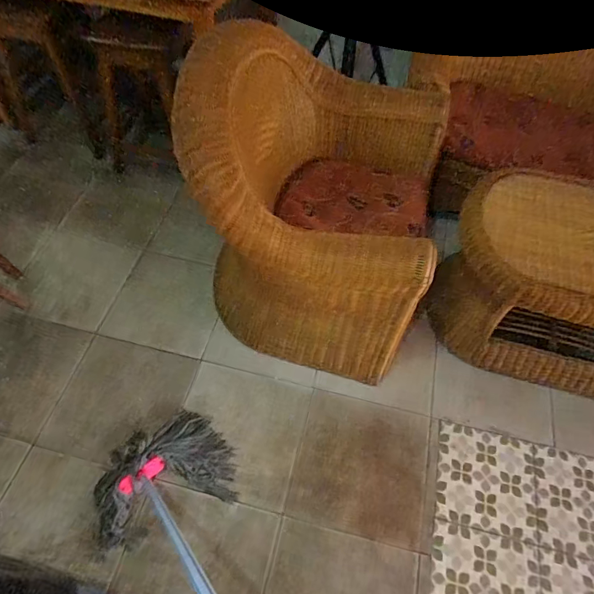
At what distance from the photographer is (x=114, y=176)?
6.243 feet

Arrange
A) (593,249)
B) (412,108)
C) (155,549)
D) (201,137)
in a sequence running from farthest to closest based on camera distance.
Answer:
(412,108), (593,249), (155,549), (201,137)

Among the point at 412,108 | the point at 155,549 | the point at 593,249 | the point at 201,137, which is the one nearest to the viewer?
the point at 201,137

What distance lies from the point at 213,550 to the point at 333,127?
4.551ft

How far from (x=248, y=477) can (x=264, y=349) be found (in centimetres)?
42.2

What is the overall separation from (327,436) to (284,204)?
80.0 cm

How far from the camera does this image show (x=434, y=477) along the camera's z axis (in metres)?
1.337

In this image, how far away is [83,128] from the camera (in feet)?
6.150

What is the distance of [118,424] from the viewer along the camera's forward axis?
4.697 feet

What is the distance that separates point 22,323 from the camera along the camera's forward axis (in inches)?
61.28

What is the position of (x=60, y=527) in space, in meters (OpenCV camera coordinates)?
(-0.672, 0.654, 1.244)

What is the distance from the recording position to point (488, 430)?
4.702 ft

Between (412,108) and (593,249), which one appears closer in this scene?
(593,249)

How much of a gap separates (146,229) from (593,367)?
1.717 meters

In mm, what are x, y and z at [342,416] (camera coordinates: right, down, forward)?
(150, 394, 1443)

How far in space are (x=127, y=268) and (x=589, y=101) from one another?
1742mm

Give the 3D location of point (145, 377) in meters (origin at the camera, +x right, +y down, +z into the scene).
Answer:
(-0.528, 0.280, 1.525)

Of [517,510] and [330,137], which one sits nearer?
[517,510]

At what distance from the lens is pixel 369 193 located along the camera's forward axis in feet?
5.018

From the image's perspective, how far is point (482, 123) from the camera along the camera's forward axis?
63.38 inches

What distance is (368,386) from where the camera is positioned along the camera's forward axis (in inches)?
58.65

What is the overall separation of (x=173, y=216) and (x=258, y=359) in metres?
0.731

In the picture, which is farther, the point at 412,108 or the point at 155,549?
the point at 412,108
